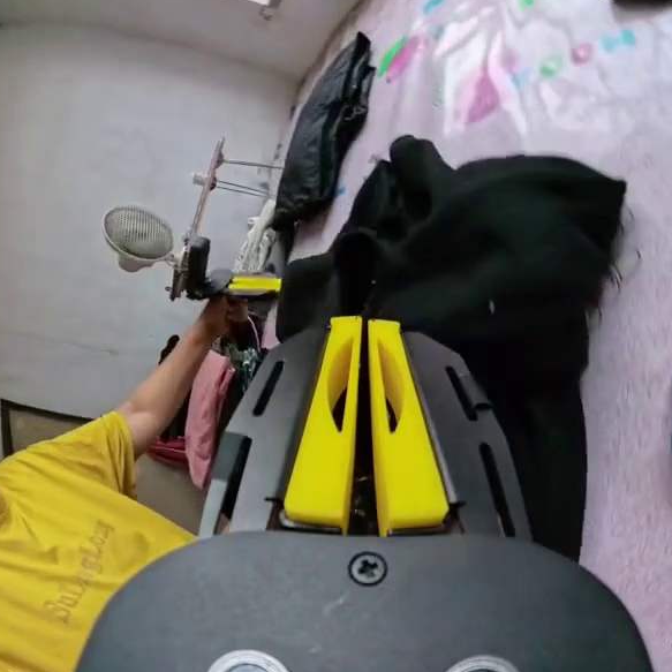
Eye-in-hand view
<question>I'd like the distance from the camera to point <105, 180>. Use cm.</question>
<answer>About 148.9 centimetres.</answer>
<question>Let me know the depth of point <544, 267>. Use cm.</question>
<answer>About 20.0 centimetres.</answer>
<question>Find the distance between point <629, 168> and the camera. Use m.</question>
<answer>About 0.191 metres.</answer>
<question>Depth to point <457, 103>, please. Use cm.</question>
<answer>About 42.6 centimetres.</answer>
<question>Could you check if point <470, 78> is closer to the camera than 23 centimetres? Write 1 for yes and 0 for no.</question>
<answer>0</answer>
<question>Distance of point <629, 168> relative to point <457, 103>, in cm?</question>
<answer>About 34.1 centimetres.</answer>
